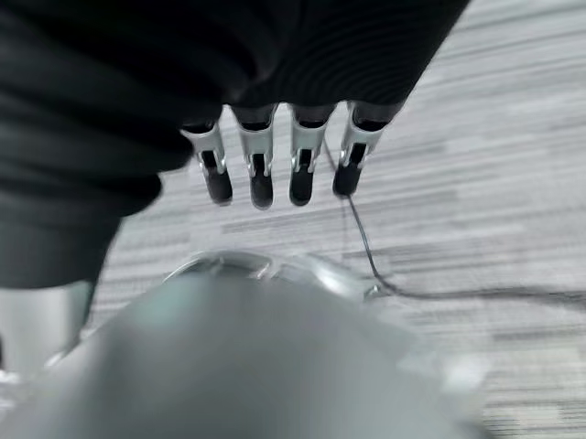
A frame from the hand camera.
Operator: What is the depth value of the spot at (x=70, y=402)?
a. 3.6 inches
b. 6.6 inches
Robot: b
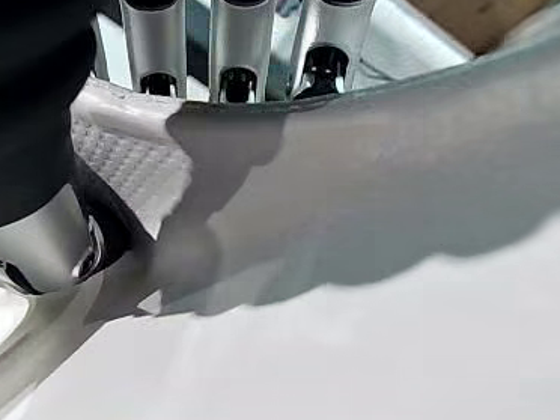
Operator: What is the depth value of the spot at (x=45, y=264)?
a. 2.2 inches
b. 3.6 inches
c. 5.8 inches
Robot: b
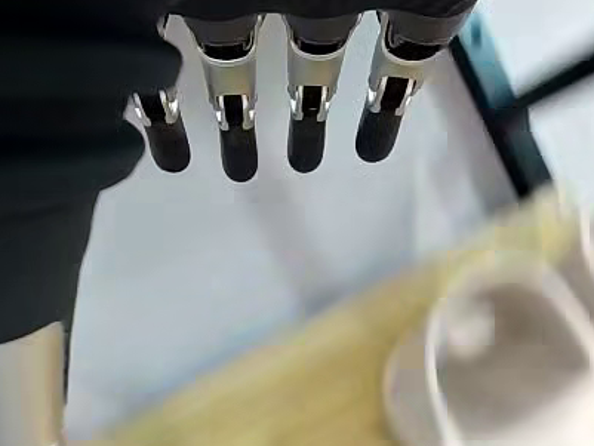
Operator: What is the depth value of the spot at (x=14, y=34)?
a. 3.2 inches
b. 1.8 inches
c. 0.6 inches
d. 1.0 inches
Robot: b
